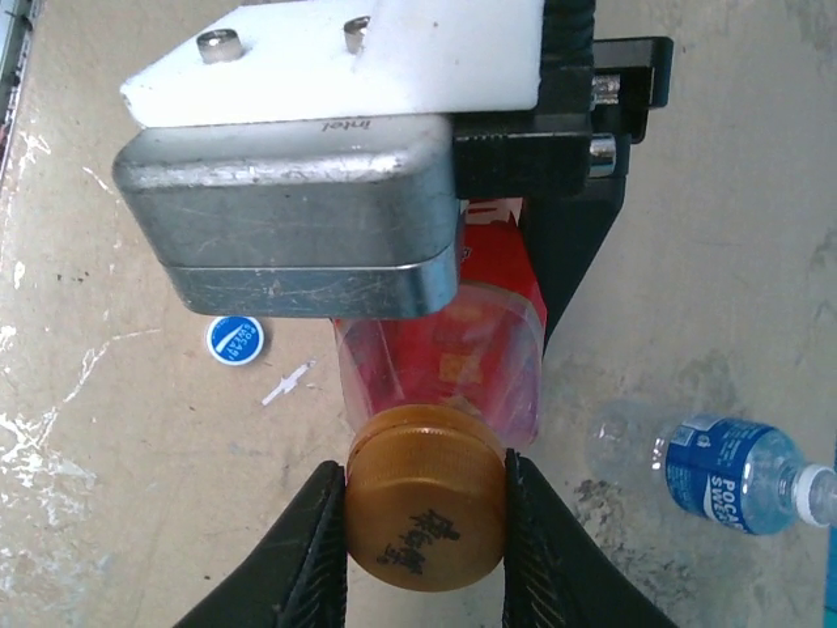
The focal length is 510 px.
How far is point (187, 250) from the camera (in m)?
0.066
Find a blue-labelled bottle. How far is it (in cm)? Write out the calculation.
Pixel: (734, 471)
Edges: (703, 516), (727, 418)
Apparent size = √((727 - 703)² + (516 - 418)²) = 101 px
True size ≈ 5.9 cm
Distance from the camera = focal length × true size / apparent size = 510 × 5.9 / 101 = 29.8 cm
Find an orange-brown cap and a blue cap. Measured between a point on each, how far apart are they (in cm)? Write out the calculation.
Orange-brown cap: pixel (425, 484), depth ≈ 7.9 cm
Blue cap: pixel (233, 336), depth ≈ 27.2 cm
Offset in the image plane ≈ 10.0 cm
Depth offset = 27.2 - 7.9 = 19.3 cm
Total distance = √(offset in the image plane² + depth offset²) = √(10.0² + 19.3²) = 21.7 cm
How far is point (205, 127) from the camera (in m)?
0.063
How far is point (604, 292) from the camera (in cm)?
39.4
